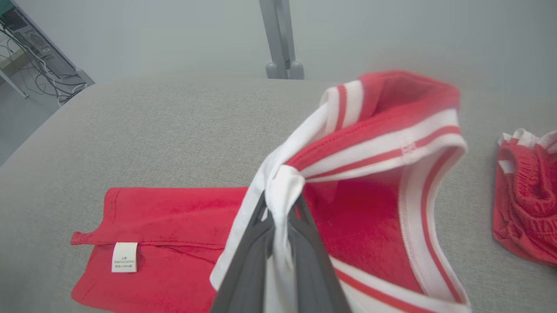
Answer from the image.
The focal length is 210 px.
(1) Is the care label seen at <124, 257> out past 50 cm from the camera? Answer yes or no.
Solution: No.
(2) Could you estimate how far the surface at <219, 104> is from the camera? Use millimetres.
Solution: 381 mm.
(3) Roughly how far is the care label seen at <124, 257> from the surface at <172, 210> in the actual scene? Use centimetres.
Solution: 6.8 cm.
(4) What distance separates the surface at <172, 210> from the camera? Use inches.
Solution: 10.3 in.
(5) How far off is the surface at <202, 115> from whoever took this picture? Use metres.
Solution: 0.366 m.
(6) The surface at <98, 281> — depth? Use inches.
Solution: 9.3 in.
